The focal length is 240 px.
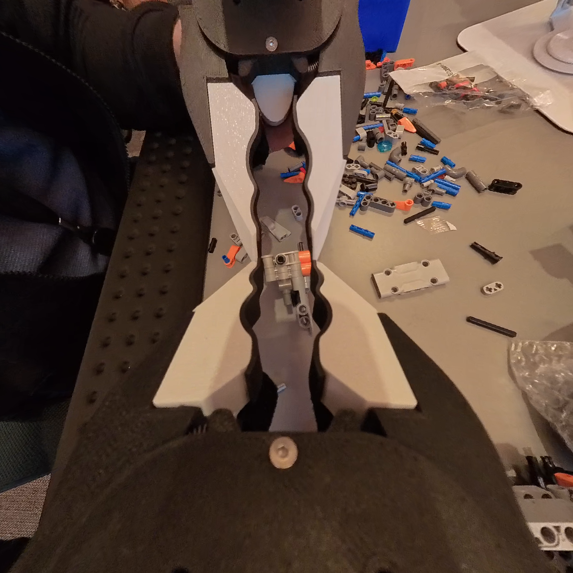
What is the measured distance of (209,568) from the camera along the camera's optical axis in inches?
1.43

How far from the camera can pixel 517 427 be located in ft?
0.523

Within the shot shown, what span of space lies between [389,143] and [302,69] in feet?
0.599

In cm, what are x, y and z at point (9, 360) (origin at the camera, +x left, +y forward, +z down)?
(23.2, 20.1, 6.2)

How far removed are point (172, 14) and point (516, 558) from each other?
384mm

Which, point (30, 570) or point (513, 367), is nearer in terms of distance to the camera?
point (30, 570)

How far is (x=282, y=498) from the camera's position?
43 millimetres

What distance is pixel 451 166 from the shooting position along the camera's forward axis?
0.242m

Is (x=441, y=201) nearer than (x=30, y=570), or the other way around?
(x=30, y=570)

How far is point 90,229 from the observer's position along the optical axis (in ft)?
0.902

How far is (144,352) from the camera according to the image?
0.196 meters

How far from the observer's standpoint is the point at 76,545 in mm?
38

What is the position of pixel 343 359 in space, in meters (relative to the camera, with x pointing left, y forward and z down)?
(-0.018, 0.074, 0.022)

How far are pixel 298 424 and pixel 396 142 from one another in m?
0.299

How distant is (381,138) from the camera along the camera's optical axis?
26.7 centimetres

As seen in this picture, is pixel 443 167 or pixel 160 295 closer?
pixel 160 295

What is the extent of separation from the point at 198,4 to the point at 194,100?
0.125ft
